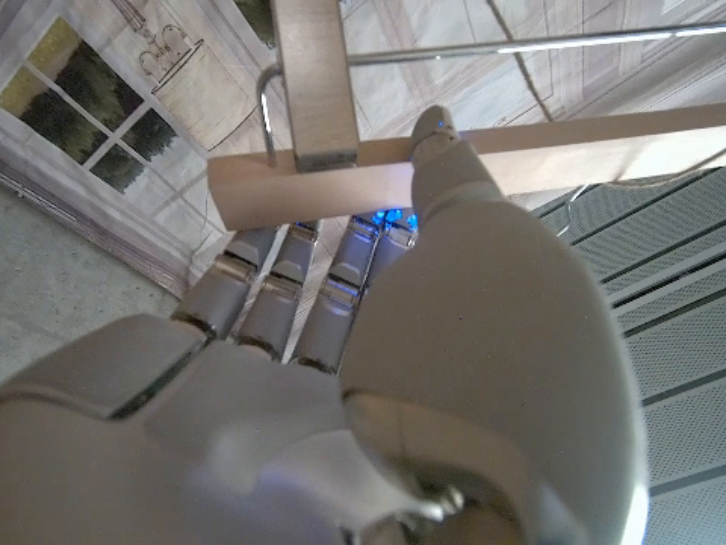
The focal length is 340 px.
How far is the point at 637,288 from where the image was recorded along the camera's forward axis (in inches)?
48.77

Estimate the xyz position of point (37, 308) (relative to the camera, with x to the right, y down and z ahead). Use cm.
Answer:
(-55.7, 5.6, 53.2)

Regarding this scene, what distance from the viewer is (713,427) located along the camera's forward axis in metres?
1.038

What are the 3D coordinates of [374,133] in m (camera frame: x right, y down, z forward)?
(0.018, -0.226, 0.607)

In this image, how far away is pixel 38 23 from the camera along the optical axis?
0.414 metres

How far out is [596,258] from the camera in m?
1.339

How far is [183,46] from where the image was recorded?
1.522 feet

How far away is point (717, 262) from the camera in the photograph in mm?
1177

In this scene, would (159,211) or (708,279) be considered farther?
(708,279)

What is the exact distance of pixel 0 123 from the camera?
47.0 cm

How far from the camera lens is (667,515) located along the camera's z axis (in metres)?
1.014

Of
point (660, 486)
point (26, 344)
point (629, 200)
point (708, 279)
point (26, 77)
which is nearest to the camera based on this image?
point (26, 77)

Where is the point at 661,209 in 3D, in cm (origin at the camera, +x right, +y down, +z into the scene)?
(108.2, -20.8, 131.8)

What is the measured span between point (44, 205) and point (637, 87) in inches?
42.35

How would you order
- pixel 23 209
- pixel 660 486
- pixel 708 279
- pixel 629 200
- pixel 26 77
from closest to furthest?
pixel 26 77, pixel 23 209, pixel 660 486, pixel 708 279, pixel 629 200

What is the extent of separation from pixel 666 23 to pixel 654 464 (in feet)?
3.572

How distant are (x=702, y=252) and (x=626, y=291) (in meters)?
0.238

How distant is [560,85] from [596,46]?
0.210 feet

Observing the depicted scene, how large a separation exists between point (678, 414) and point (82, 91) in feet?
5.323

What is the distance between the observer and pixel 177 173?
0.581m

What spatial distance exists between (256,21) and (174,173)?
0.885 ft

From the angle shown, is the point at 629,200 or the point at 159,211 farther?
the point at 629,200

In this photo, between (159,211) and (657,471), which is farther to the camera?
(657,471)
